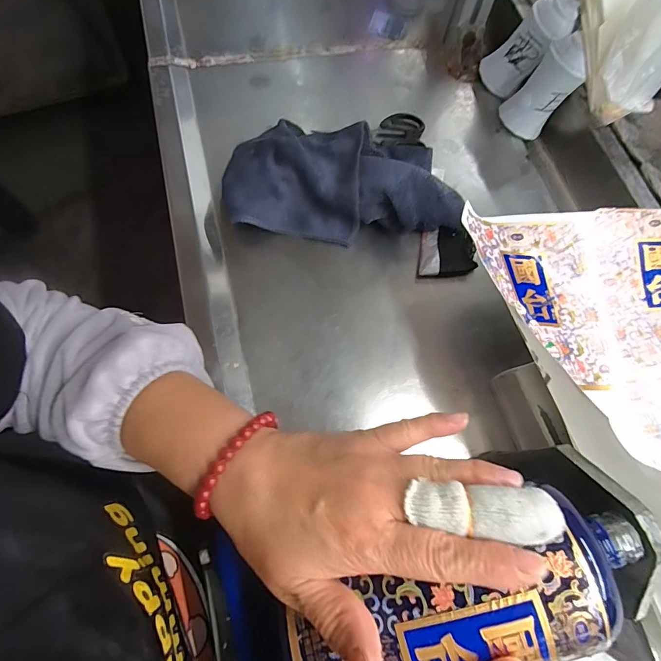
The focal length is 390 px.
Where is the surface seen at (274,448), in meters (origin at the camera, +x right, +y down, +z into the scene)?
(-0.031, 0.066, 0.223)

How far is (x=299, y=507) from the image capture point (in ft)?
0.643

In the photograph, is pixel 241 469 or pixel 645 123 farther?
pixel 645 123

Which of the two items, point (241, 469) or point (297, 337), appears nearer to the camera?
point (241, 469)

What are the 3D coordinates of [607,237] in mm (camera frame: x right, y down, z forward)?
(249, -84, 346)

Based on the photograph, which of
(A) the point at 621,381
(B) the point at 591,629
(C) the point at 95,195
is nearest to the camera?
(B) the point at 591,629

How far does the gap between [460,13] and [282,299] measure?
43.4 centimetres

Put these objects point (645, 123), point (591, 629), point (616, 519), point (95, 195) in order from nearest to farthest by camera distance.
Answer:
point (591, 629)
point (616, 519)
point (645, 123)
point (95, 195)

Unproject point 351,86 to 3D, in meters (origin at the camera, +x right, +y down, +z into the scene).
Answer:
(0.027, -0.315, 0.498)

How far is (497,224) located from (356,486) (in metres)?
0.253

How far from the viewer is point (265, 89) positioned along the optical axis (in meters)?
0.484

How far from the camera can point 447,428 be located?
232 mm

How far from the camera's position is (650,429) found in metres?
0.311

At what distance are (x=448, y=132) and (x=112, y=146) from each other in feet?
3.955

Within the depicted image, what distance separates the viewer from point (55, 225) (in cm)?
113.2

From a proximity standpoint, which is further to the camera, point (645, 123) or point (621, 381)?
point (645, 123)

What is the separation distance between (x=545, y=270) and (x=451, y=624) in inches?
10.79

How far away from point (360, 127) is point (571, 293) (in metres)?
0.256

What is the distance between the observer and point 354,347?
1.192 feet

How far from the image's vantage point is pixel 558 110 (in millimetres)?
448

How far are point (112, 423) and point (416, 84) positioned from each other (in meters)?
0.526

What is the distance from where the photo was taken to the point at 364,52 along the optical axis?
515 millimetres

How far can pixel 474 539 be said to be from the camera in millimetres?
188
